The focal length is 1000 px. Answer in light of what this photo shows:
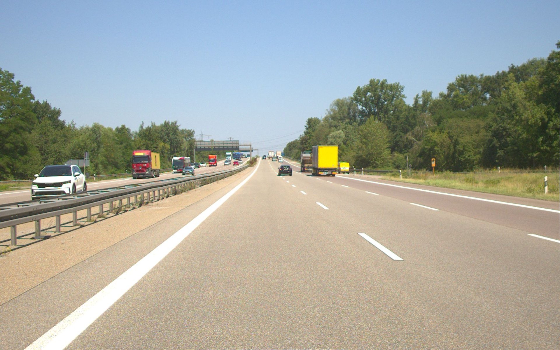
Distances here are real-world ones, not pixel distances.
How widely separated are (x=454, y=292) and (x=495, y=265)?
11.7 feet

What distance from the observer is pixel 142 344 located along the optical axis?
8433 millimetres

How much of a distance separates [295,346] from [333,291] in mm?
3609

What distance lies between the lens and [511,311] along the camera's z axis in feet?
34.2

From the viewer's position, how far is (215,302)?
1098 cm

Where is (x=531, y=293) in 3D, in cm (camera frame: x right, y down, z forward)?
(302, 144, 1191)

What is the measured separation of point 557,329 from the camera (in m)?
9.31

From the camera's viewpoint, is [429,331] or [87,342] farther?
[429,331]

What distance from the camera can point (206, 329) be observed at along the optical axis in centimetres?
916

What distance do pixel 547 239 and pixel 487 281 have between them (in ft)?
25.8

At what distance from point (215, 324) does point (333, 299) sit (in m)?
2.19

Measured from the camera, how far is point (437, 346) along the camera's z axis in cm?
835

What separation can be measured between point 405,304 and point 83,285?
408cm

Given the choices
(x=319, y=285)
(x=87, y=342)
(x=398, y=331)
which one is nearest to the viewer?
(x=87, y=342)

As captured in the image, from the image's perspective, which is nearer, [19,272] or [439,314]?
[439,314]

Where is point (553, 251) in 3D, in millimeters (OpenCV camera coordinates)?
(4888, 1411, 17722)

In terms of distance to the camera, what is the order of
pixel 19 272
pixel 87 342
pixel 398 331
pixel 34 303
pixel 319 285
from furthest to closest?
1. pixel 19 272
2. pixel 319 285
3. pixel 34 303
4. pixel 398 331
5. pixel 87 342

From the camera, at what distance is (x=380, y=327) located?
932 centimetres

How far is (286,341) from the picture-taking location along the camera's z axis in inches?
337

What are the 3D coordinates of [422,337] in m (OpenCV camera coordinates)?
(1.27, 1.44, 8.74)

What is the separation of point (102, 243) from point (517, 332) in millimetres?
11082

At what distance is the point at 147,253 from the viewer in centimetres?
1674

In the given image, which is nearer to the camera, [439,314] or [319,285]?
[439,314]
